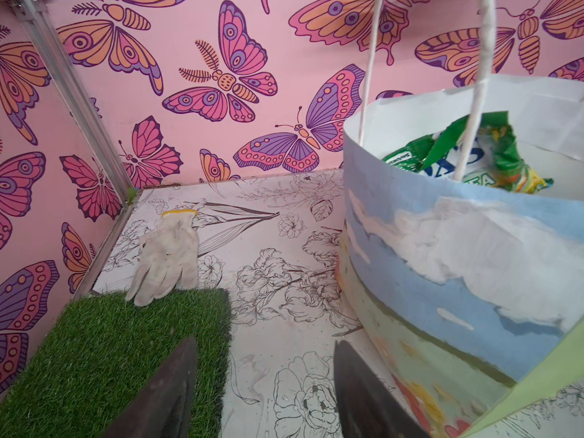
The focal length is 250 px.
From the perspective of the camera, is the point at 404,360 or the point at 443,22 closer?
the point at 404,360

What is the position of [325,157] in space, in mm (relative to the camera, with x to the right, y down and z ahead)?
(80, -144, 627)

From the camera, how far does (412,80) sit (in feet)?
1.799

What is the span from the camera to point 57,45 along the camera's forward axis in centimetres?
39.0

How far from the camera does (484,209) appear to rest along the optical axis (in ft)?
0.439

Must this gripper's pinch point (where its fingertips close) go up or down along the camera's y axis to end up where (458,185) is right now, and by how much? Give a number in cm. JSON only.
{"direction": "up", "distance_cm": 6.5}

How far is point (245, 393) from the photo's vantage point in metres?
0.300

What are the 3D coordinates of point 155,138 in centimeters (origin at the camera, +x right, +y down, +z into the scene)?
(-31.6, -17.4, 53.2)

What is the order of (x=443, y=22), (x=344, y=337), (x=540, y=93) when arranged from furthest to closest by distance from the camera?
(x=443, y=22), (x=344, y=337), (x=540, y=93)

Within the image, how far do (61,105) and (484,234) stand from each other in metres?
0.644

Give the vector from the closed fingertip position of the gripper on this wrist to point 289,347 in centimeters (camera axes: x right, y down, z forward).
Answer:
(0.5, 11.4, 24.3)

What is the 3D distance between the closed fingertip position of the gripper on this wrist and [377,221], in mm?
121

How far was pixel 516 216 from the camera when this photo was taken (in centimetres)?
12.9

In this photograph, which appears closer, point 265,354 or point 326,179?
point 265,354

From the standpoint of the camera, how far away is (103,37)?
1.334 feet

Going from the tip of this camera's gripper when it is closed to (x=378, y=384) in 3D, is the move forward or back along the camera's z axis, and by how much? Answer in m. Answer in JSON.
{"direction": "back", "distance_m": 0.021}

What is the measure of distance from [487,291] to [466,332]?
4.0 cm

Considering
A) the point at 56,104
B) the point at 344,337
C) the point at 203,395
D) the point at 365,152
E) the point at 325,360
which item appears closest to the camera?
the point at 365,152

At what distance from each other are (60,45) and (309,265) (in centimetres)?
58.2

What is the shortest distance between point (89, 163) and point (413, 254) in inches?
24.53

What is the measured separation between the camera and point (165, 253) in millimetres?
444

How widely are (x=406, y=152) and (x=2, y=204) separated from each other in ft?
1.752

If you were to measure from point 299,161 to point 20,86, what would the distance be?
21.00 inches

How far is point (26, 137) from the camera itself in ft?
1.154

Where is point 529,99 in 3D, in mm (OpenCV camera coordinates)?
(207, -99, 240)

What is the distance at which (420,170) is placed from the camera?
233 millimetres
